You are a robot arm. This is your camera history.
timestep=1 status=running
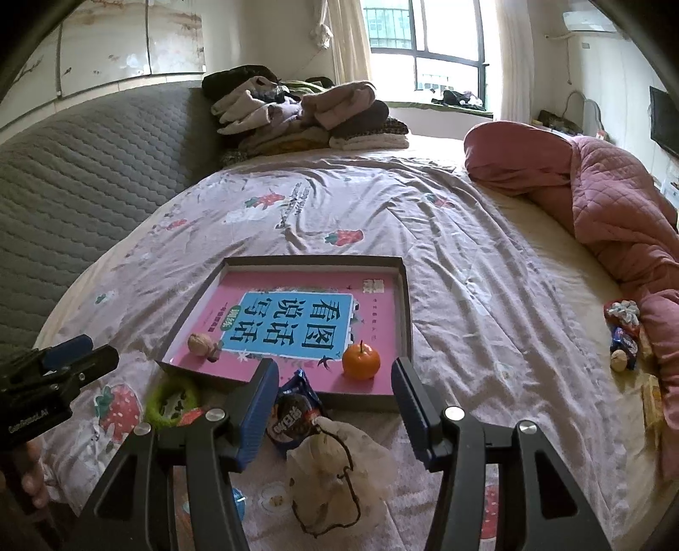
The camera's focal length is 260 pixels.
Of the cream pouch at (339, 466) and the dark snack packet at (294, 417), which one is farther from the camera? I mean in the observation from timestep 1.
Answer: The dark snack packet is further.
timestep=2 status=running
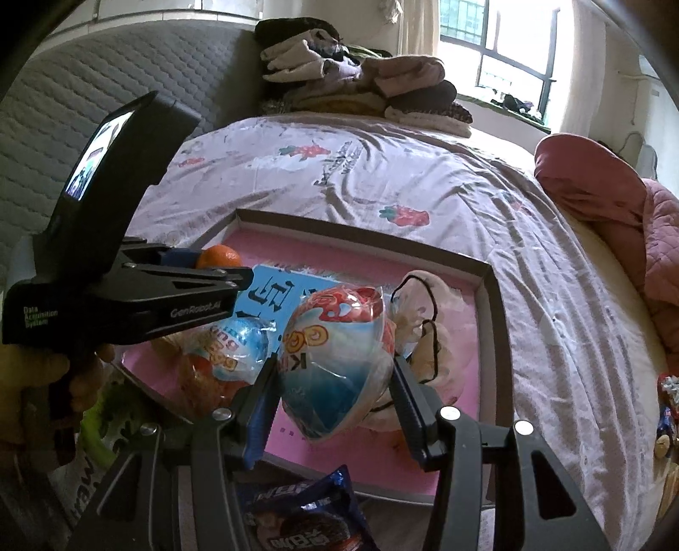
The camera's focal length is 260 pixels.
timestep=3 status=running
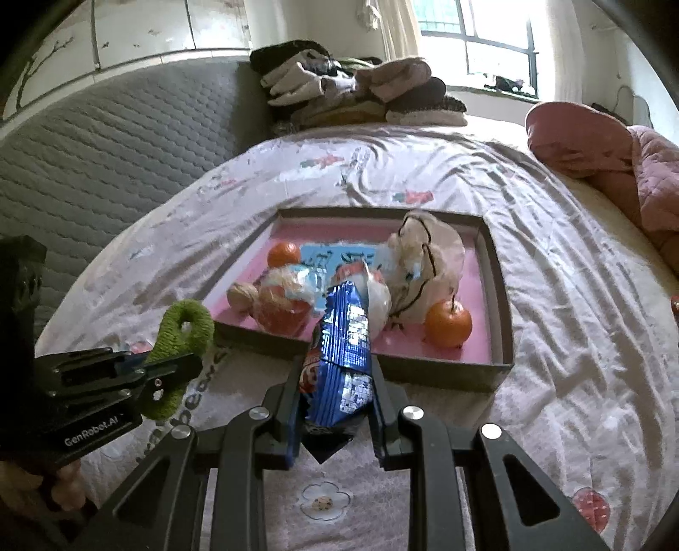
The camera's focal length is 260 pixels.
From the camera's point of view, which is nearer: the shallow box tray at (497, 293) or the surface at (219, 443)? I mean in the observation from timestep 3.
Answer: The closer one is the surface at (219, 443).
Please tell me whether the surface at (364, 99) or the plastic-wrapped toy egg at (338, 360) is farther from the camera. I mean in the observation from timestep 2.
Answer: The surface at (364, 99) is further.
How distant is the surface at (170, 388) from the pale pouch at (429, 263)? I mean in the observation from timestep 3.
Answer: 22.0 centimetres or so.
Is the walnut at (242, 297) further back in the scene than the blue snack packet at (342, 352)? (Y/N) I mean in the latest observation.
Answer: Y
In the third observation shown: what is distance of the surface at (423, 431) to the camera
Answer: 6.6 centimetres.
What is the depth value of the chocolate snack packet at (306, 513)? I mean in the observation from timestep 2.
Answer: Looks like 8.1 centimetres.
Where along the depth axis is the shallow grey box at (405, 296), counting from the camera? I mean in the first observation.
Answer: I'd estimate 33.1 centimetres.
